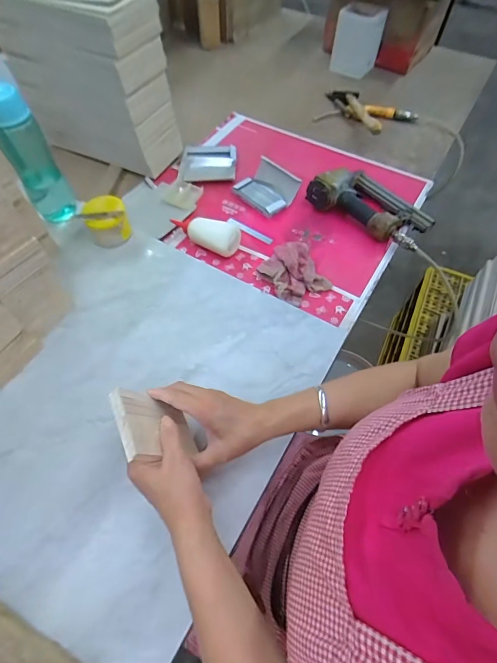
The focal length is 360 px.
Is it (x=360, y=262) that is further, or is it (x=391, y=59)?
(x=391, y=59)

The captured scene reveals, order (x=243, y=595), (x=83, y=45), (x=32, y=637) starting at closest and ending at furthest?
(x=243, y=595) → (x=32, y=637) → (x=83, y=45)

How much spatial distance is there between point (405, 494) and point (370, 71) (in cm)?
135.8

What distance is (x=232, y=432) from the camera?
1.417ft

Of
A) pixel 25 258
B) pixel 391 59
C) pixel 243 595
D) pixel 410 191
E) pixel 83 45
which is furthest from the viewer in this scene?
pixel 391 59

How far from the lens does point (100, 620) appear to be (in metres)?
0.405

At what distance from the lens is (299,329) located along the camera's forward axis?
616 millimetres

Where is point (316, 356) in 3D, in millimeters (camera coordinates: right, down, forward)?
(112, 41, 589)

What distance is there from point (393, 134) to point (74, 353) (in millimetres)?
943

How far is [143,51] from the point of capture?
2.162 ft

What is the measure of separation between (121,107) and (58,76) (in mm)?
141

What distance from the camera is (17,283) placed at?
502mm

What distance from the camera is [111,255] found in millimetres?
697

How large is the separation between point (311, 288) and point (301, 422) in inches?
11.69

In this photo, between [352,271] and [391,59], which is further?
[391,59]

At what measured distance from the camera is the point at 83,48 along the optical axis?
63.1 cm

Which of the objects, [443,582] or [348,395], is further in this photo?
[348,395]

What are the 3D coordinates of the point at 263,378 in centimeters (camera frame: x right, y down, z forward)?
(2.4, 7.4, 56.3)

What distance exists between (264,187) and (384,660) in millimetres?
813

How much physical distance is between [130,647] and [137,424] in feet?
0.814

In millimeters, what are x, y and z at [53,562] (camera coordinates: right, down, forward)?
(-235, 279, 431)

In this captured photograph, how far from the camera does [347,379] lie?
0.462m

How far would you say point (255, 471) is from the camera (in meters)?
0.489
